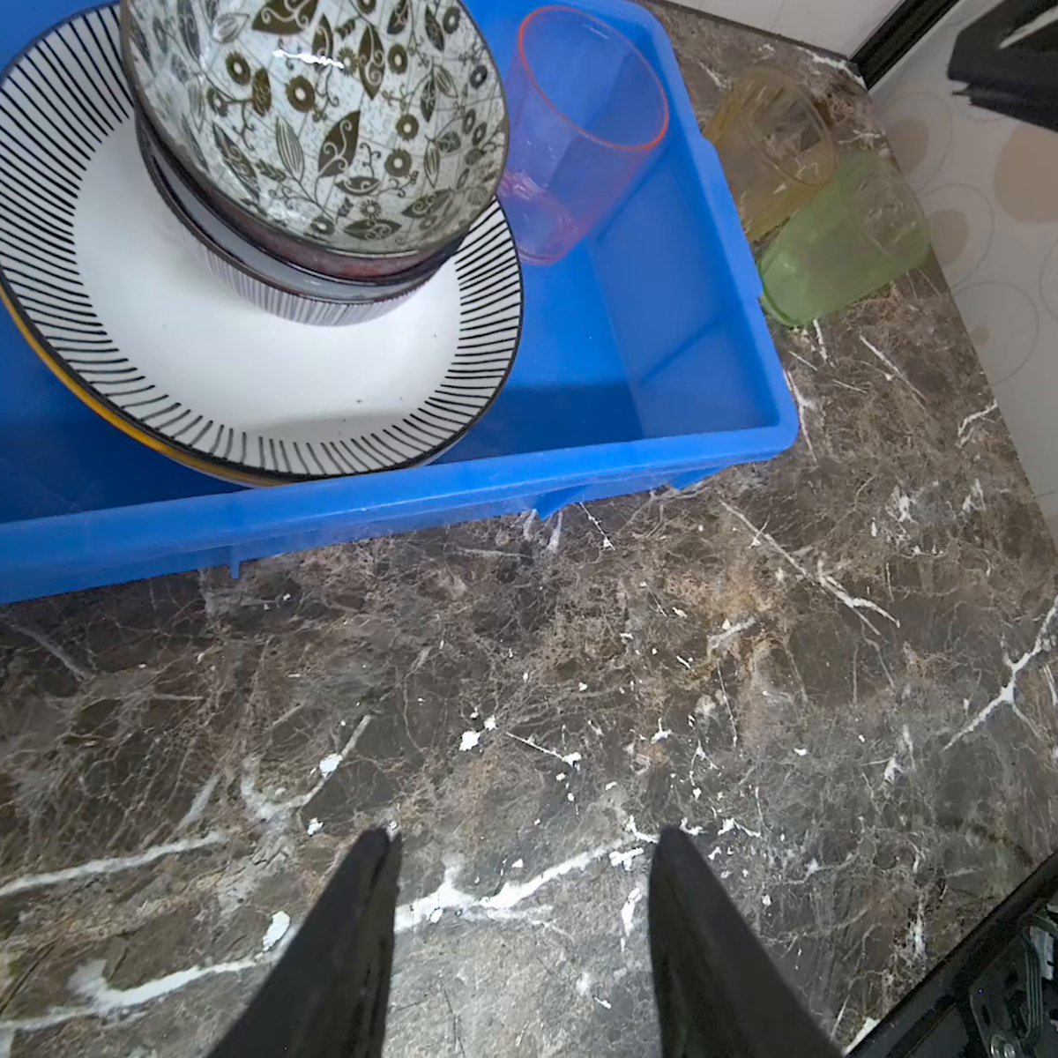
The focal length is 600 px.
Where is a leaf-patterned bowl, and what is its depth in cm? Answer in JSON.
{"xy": [314, 119], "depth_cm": 23.3}
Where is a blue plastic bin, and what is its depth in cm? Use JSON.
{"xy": [232, 532], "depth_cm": 17.1}
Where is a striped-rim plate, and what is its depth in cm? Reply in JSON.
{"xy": [270, 366], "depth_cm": 25.3}
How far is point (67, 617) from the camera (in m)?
0.23
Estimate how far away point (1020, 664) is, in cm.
49.2
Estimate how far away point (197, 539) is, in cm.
16.7
